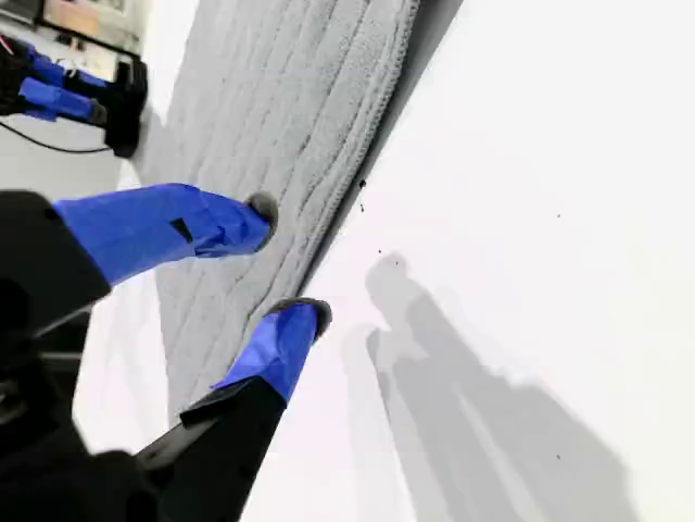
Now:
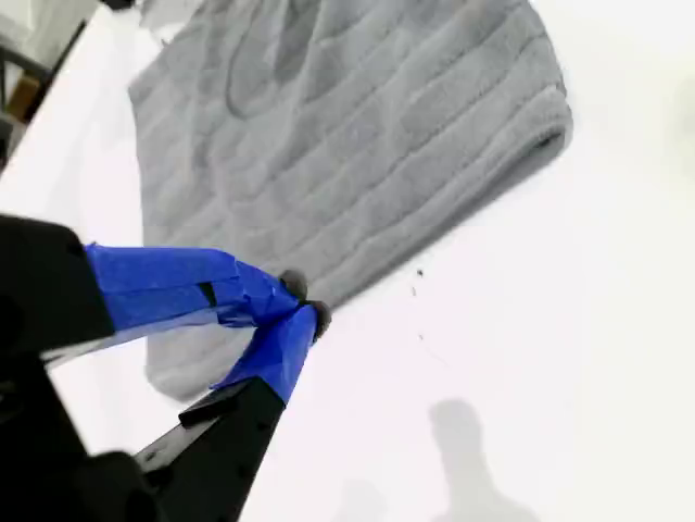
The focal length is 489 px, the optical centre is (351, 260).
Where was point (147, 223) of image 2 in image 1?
[164, 287]
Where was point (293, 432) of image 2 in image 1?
[295, 434]
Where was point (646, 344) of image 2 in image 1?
[644, 76]
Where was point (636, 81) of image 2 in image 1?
out of view
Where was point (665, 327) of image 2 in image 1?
[658, 37]
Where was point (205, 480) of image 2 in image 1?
on the gripper
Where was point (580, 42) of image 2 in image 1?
out of view
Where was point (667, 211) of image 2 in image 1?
out of view
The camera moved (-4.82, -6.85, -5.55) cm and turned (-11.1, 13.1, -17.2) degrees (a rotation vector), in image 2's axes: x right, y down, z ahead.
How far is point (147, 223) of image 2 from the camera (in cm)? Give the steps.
Match in image 1: (164, 287)
Lens distortion: small
Without the rotation = (164, 287) rotated by (11.1, -13.1, 17.2) degrees = (32, 106)
Parallax in y = 106 - 223 = -117 px
Pixels from centre = 106 - 260 = -154 px
Depth = (focal length * move down - pixels from centre * move ahead) / parallax = (489 * (-6.85) - (-154) * (-5.55)) / (-117) = (-3349.65 - 854.7) / (-117) = -4204.35 / (-117) = 35.9 cm
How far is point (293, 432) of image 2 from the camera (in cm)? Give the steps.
Match in image 1: (295, 434)
Lens distortion: small
Without the rotation = (295, 434) rotated by (11.1, -13.1, 17.2) degrees = (146, 300)
Parallax in x = 146 - 293 = -147 px
Pixels from centre = 146 - 351 = -205 px
Depth = (focal length * move right - pixels from centre * move ahead) / parallax = (489 * (-4.82) - (-205) * (-5.55)) / (-147) = (-2356.98 - 1137.75) / (-147) = -3494.73 / (-147) = 23.8 cm
